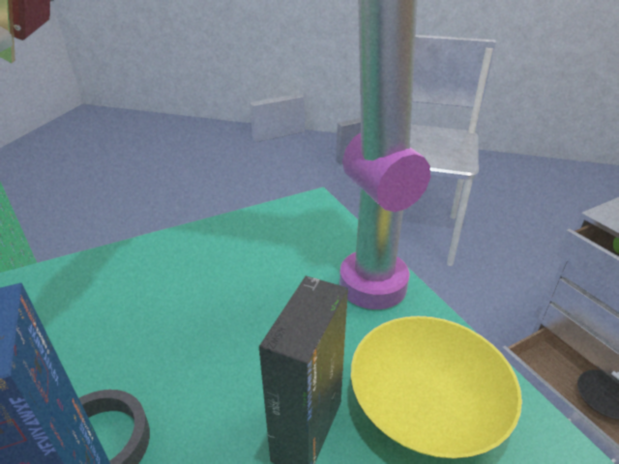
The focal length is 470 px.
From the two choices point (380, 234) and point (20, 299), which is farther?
point (380, 234)

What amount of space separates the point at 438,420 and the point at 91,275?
1.657 ft

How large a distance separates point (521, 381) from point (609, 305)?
105.0 centimetres

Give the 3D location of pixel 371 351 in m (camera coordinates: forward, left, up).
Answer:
(0.522, -0.070, -0.134)

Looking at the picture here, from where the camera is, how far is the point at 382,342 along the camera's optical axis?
1.749 feet

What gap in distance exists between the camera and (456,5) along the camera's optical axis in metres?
2.551

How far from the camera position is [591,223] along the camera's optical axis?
54.28 inches

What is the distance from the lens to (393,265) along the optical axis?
60.5cm

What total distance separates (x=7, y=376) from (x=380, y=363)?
41.2cm

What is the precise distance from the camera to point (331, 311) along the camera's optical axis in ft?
1.246

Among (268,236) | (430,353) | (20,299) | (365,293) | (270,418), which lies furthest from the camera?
(268,236)

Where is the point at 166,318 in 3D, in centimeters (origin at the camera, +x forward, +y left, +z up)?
(60.5, 18.5, -11.2)

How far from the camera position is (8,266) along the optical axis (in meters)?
1.351

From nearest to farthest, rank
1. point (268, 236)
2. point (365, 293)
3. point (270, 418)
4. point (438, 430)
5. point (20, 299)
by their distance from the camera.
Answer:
1. point (20, 299)
2. point (270, 418)
3. point (438, 430)
4. point (365, 293)
5. point (268, 236)

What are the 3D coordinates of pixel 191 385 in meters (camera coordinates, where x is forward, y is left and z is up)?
(0.523, 0.132, -0.172)

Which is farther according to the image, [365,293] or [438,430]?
[365,293]

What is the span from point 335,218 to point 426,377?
1.099 feet

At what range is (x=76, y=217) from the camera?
7.746 feet

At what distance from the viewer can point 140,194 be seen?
2534 millimetres

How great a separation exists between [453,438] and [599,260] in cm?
103.5

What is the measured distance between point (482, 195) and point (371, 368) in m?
2.207

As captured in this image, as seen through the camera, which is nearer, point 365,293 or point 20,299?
point 20,299

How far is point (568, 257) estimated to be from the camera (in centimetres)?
134.8
